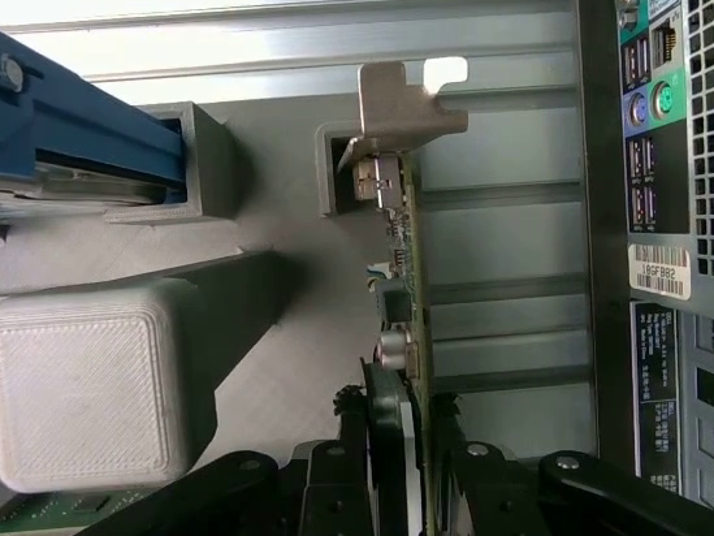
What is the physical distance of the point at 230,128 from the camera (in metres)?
0.208

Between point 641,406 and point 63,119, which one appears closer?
point 63,119

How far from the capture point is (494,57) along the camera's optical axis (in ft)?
0.678

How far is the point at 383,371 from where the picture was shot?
0.151 meters

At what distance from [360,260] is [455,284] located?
4.1cm

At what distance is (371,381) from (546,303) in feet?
0.333

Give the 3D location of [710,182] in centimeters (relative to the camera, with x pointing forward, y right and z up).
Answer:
(14.9, 10.7, 2.6)

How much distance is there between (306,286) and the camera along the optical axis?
213mm

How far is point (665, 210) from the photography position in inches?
6.76

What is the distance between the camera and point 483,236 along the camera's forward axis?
213 millimetres

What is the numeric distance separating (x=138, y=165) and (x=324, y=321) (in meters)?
0.103

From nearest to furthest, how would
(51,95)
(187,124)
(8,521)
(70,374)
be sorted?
(70,374) → (51,95) → (187,124) → (8,521)

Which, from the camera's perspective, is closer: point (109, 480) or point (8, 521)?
point (109, 480)

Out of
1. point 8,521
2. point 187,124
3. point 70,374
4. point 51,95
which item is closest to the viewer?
point 70,374

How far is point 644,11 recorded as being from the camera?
17.2cm

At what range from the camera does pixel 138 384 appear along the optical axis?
0.232 ft

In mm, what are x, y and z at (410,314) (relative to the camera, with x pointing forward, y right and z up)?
(138, 14, -12)

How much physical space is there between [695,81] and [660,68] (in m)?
0.019

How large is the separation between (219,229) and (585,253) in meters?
0.149

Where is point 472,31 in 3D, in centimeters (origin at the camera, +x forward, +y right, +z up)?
(20.6, 4.8, 9.7)

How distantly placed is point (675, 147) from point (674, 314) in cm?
7.2

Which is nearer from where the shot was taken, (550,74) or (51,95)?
(51,95)

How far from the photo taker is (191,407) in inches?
2.98
